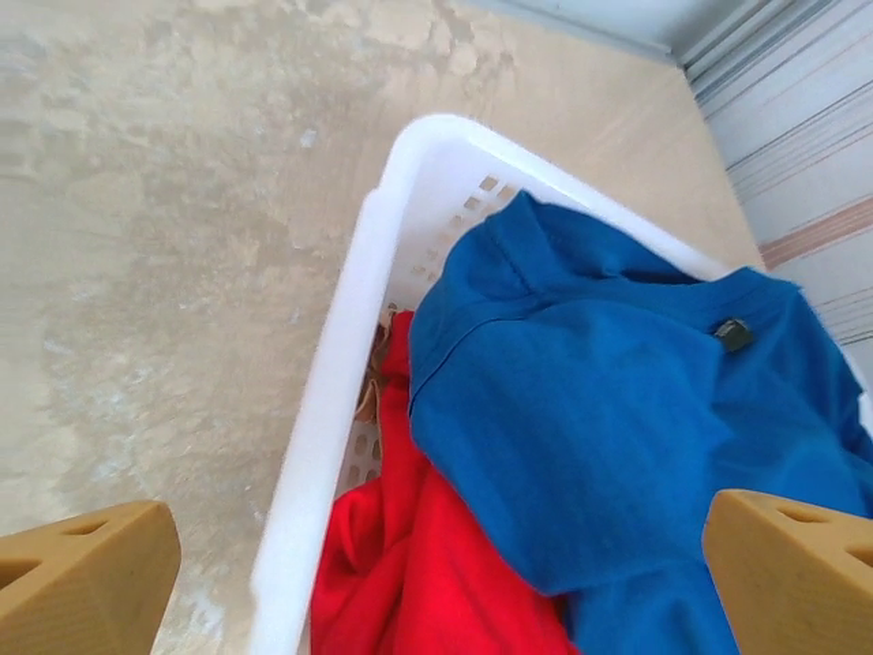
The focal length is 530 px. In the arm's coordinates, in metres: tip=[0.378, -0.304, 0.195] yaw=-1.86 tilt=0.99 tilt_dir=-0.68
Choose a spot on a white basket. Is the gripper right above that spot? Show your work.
White basket: at (453, 171)
Spot straight below the gripper: (307, 535)
Error right in the picture ≈ 0.057 m
Error up in the picture ≈ 0.163 m
Picture right, in the arm's axes = (cos(yaw), sin(yaw)) = (cos(-1.86), sin(-1.86)) = (-0.285, -0.958)
Picture up, in the arm's axes = (-sin(yaw), cos(yaw)) = (0.958, -0.285)
Move = error right * picture right + error up * picture up = 0.057 * (-0.285, -0.958) + 0.163 * (0.958, -0.285) = (0.140, -0.101) m
New position = tip + move = (0.378, -0.304) + (0.140, -0.101) = (0.518, -0.405) m
Length of the move = sqrt(0.140^2 + (-0.101)^2) = 0.173 m
Lined up (within 0.02 m)? 0.173 >= 0.02, so no
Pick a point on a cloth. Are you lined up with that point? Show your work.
Cloth: at (583, 410)
Spot straight below the gripper: (307, 535)
Error right in the picture ≈ 0.088 m
Error up in the picture ≈ 0.044 m
Picture right, in the arm's axes = (cos(yaw), sin(yaw)) = (cos(-1.86), sin(-1.86)) = (-0.285, -0.958)
Picture up, in the arm's axes = (-sin(yaw), cos(yaw)) = (0.958, -0.285)
Move = error right * picture right + error up * picture up = 0.088 * (-0.285, -0.958) + 0.044 * (0.958, -0.285) = (0.017, -0.097) m
New position = tip + move = (0.378, -0.304) + (0.017, -0.097) = (0.395, -0.401) m
Length of the move = sqrt(0.017^2 + (-0.097)^2) = 0.098 m
Lined up (within 0.02 m)? 0.098 >= 0.02, so no
